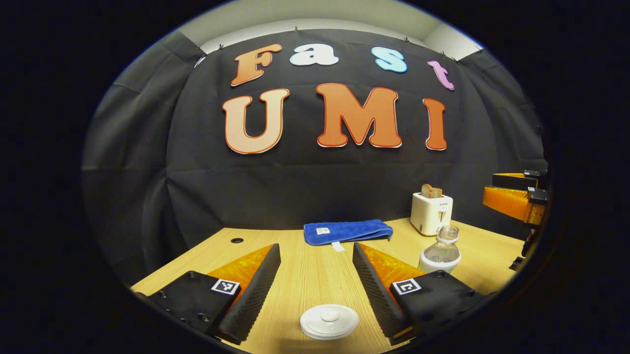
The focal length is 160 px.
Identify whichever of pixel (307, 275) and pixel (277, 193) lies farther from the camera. Pixel (277, 193)
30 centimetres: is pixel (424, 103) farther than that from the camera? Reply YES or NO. YES
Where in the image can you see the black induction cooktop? No black induction cooktop visible
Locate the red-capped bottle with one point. No red-capped bottle in this image
